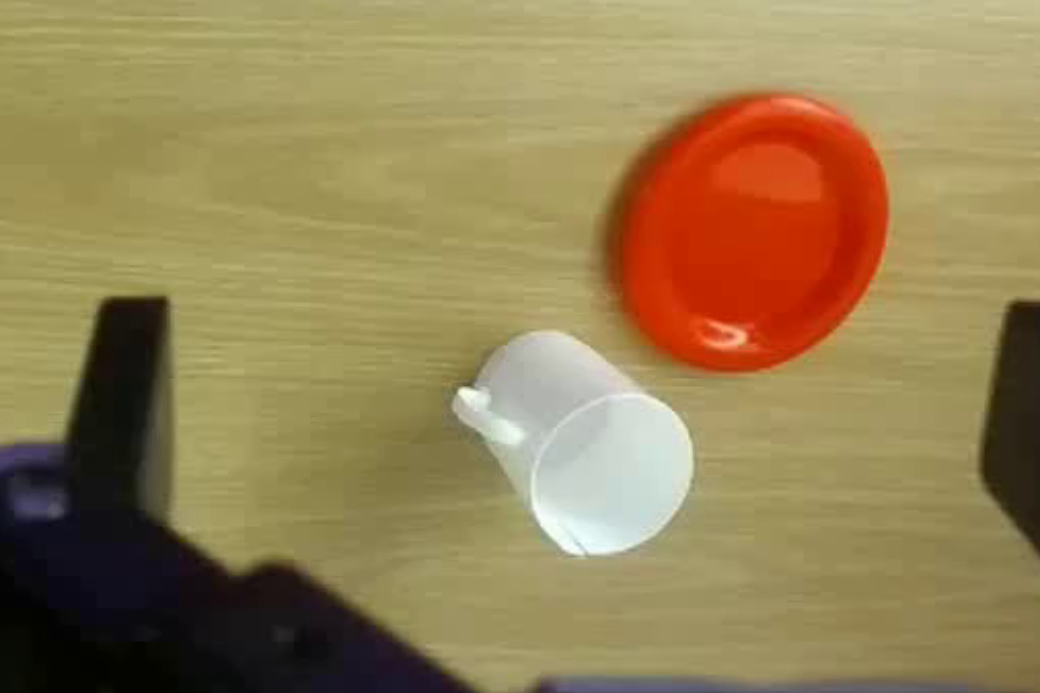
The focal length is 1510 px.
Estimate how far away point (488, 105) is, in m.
0.661
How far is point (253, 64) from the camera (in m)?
0.634
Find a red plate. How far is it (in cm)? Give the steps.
Position in the image: (753, 223)
Edges: (753, 97), (753, 369)
Size in pixels = 369 - 97 = 272 px
Physical size ≈ 13.1 cm
Distance = focal length * physical size / size in pixels = 1510 * 13.1 / 272 = 72.7 cm
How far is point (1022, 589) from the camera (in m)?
0.805
